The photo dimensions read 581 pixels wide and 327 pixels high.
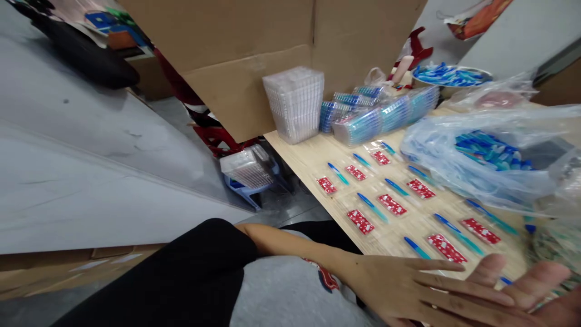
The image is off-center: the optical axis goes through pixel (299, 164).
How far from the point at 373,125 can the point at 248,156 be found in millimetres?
523

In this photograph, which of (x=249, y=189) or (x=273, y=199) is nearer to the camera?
(x=249, y=189)

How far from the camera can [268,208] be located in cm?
113.4

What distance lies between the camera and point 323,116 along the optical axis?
1.846 feet

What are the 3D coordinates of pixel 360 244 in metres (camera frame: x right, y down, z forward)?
(0.153, 0.265, 0.359)

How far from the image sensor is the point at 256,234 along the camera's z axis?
0.270 m

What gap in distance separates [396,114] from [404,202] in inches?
16.32

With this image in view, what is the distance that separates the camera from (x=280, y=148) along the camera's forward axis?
0.588 meters

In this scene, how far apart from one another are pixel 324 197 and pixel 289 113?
36.0 centimetres

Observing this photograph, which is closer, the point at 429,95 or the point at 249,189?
the point at 429,95

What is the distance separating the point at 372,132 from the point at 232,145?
1.176 m

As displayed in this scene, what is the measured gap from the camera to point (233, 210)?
2.674ft

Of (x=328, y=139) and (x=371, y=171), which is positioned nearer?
(x=371, y=171)

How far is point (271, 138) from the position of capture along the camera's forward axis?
62.9 cm

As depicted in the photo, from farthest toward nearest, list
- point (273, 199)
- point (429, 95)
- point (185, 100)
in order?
point (273, 199) > point (185, 100) > point (429, 95)

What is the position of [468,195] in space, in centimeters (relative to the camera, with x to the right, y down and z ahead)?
(45.3, 11.2, 38.3)

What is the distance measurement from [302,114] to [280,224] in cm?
98.1

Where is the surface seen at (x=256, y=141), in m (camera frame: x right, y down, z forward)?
(-0.470, -0.333, 1.577)

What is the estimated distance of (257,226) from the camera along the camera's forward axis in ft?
0.940

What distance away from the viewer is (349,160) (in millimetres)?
518

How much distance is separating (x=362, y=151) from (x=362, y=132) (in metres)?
0.093

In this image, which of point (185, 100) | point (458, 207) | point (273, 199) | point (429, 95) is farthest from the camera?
point (273, 199)

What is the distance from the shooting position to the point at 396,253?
0.345m
